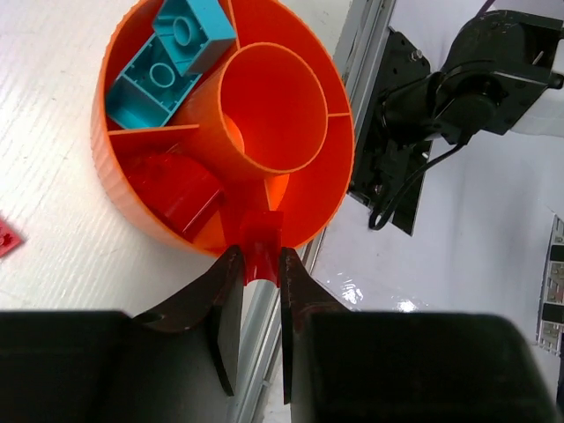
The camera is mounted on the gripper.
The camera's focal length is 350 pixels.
Of the two, the spot at pixel (x=330, y=172) and the small red lego seen at (x=262, y=242), which is closest to the camera?
The small red lego seen at (x=262, y=242).

Of the two, the red brick seen at (x=172, y=187) and the spot at pixel (x=94, y=285), which is closest to the camera?
The red brick seen at (x=172, y=187).

Of the two, the central cup seen at (x=274, y=109) and the spot at pixel (x=169, y=394), which is closest to the camera?
The spot at pixel (x=169, y=394).

Of the two, the spot at pixel (x=129, y=229) and the spot at pixel (x=385, y=40), which is closest to the camera?
The spot at pixel (x=129, y=229).

Of the two, the spot at pixel (x=425, y=350) and the spot at pixel (x=353, y=291), which is closest to the camera?
The spot at pixel (x=425, y=350).

